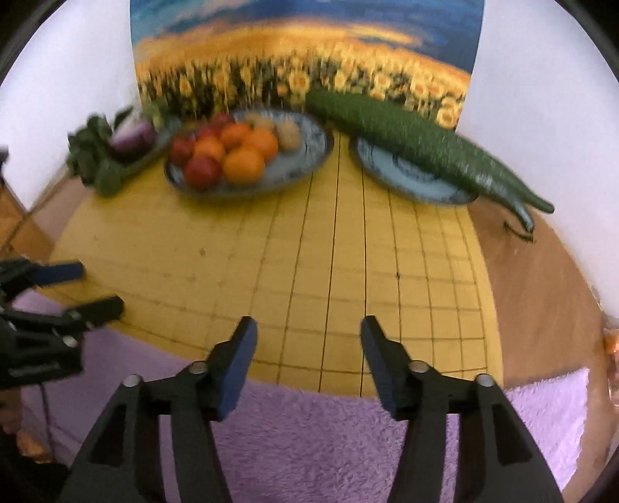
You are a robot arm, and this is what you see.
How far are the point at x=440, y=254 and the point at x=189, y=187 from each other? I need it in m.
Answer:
roughly 0.212 metres
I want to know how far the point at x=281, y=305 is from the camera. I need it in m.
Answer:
roughly 0.147 metres
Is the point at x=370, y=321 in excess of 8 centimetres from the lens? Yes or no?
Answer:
yes
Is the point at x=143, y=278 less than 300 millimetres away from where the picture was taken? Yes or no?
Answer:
yes
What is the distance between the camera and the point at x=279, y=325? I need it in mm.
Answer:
roughly 140 millimetres
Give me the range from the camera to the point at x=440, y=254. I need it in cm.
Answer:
roughly 17.0 centimetres
